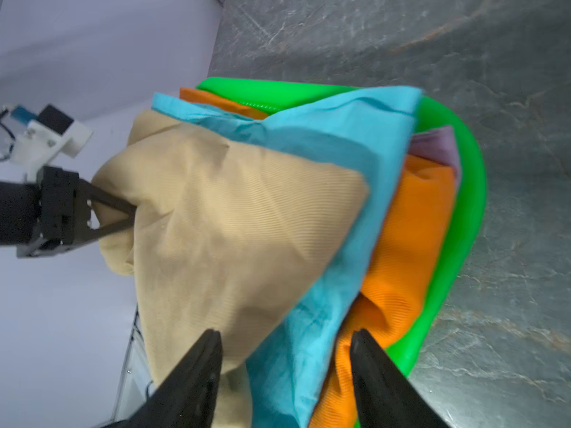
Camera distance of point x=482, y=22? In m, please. That's 0.214 metres.
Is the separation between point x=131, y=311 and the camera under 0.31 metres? no
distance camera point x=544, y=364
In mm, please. Maybe 169 millimetres.
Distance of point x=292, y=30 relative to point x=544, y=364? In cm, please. ~43.9 centimetres
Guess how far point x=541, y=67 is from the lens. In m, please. I'd estimate 0.187 metres.
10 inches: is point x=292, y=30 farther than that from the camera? yes
